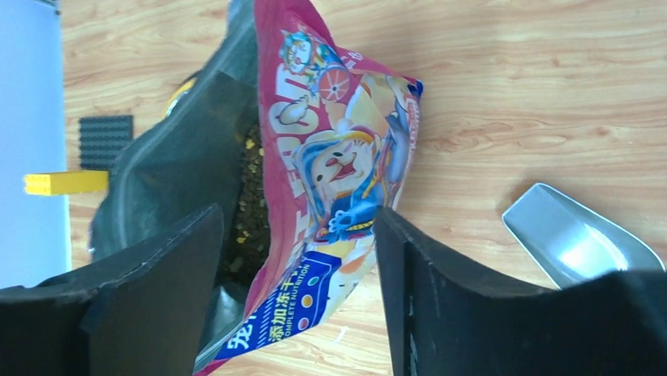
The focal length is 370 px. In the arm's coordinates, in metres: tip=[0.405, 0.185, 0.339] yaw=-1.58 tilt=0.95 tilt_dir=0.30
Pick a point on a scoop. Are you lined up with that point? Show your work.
Scoop: at (581, 247)
Going straight down, the gripper lands at: (388, 191)
Error right in the picture ≈ 0.172 m
Error up in the picture ≈ -0.064 m
Picture right, in the arm's axes = (cos(yaw), sin(yaw)) = (cos(-1.58), sin(-1.58)) = (-0.009, -1.000)
Picture up, in the arm's axes = (-sin(yaw), cos(yaw)) = (1.000, -0.009)
Move = error right * picture right + error up * picture up = 0.172 * (-0.009, -1.000) + (-0.064) * (1.000, -0.009) = (-0.066, -0.171) m
Target = tip + move = (0.405, 0.185) + (-0.066, -0.171) = (0.339, 0.014) m
Length of the move = sqrt((-0.066)^2 + (-0.171)^2) = 0.183 m
Lined up (within 0.02 m)? 0.183 >= 0.02, so no
